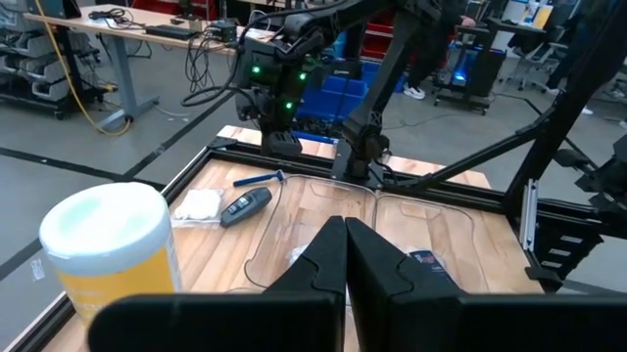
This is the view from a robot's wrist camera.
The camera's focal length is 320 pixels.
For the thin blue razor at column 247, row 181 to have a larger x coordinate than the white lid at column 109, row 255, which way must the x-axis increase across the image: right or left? right
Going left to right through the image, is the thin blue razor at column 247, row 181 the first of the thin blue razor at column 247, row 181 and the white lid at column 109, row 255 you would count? no
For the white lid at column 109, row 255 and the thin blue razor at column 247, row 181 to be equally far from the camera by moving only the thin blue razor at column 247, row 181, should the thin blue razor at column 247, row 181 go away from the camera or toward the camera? toward the camera
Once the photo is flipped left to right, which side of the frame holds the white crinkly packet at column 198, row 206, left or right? right
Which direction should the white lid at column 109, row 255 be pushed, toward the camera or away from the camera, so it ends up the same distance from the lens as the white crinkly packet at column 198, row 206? away from the camera
